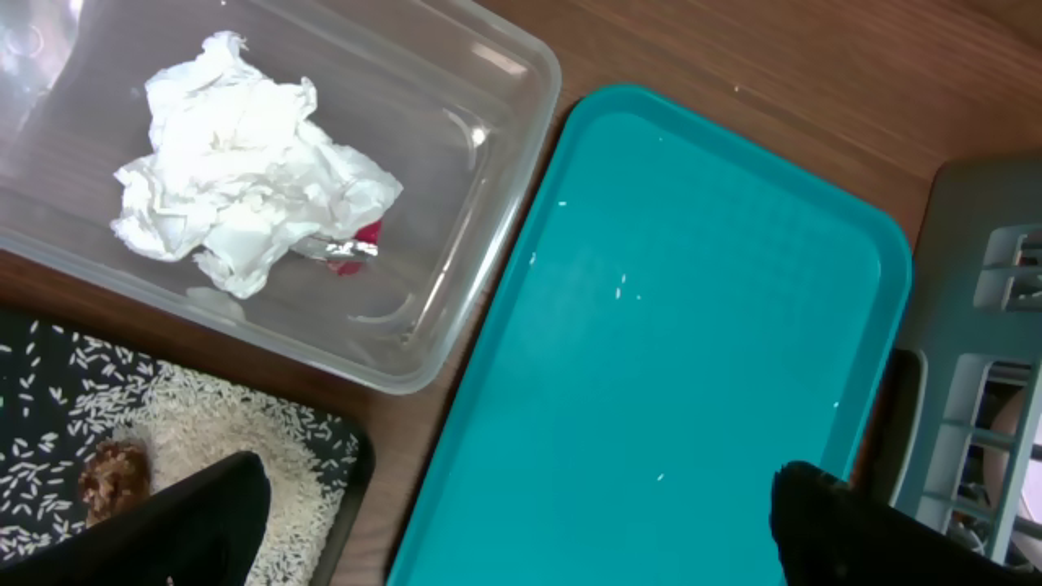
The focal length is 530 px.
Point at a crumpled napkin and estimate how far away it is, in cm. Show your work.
Location: (246, 163)
Opposite edges: (143, 254), (316, 103)
Size in pixels = sqrt((316 - 143)^2 + (254 - 103)^2) = 230 px
True size ≈ 11.6 cm
Distance = focal length * true size / size in pixels = 530 * 11.6 / 230 = 26.7 cm
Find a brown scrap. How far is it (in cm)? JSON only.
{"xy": [114, 477], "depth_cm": 28.9}
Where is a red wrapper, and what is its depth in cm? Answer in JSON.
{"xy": [362, 243], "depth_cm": 29.2}
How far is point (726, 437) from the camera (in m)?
0.39
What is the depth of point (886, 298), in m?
0.42
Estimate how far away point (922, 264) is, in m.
0.43
